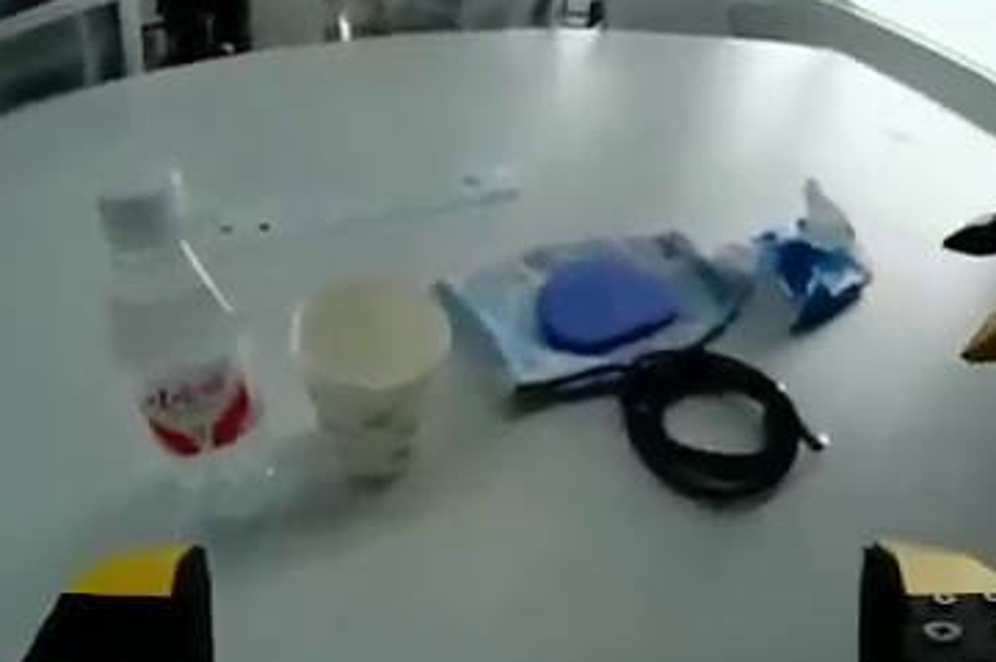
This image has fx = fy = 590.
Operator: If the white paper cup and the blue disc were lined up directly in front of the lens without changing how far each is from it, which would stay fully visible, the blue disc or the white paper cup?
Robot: the white paper cup
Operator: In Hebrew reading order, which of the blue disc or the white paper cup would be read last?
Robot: the white paper cup
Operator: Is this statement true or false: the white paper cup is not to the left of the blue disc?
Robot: false
